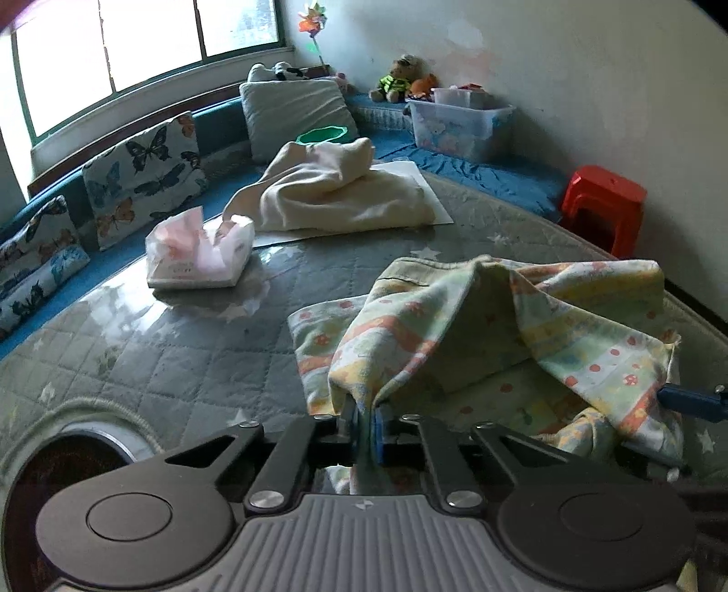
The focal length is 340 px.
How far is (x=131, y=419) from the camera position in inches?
8.58

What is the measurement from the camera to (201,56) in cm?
167.9

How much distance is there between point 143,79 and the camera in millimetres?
1506

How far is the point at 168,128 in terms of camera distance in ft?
3.97

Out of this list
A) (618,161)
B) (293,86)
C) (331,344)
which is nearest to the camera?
(331,344)

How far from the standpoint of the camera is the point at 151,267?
31.6 centimetres

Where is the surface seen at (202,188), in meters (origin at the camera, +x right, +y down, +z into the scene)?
(-0.777, -0.625, 1.390)

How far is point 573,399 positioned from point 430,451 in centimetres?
17.3

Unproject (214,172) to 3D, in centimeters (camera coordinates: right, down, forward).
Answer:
(-77.1, -75.0, 148.3)

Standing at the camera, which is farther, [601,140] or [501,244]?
[601,140]

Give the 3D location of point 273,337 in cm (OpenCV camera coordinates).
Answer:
(-7.5, 1.4, 26.9)

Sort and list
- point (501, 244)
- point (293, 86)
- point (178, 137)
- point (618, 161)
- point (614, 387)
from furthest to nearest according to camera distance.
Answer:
point (293, 86) > point (178, 137) > point (618, 161) > point (501, 244) > point (614, 387)

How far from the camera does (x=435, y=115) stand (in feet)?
4.13

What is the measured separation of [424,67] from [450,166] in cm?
73.3

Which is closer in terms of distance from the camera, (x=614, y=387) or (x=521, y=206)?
(x=614, y=387)

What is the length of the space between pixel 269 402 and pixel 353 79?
88.73 inches

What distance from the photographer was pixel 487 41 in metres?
1.07

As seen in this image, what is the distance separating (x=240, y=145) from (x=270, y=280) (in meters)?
1.60

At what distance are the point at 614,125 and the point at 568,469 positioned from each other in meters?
1.49

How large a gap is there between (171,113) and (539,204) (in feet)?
6.51

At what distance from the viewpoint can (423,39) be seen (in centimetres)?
128.6

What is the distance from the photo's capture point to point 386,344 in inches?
6.54

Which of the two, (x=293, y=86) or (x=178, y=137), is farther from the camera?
(x=293, y=86)
